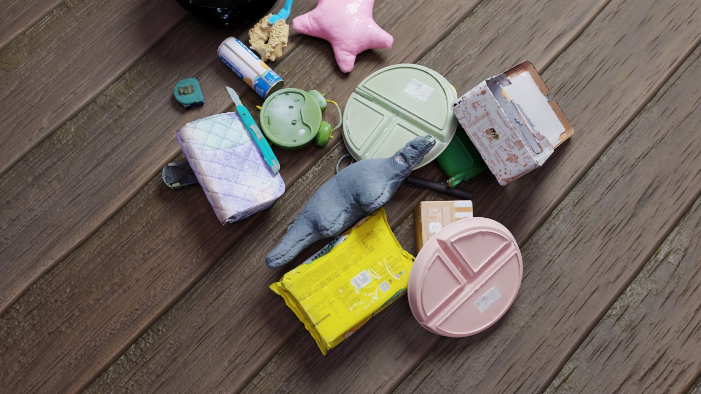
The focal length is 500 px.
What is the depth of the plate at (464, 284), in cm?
88.4
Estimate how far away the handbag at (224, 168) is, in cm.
91.7
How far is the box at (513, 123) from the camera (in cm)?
94.1
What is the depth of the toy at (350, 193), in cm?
88.7
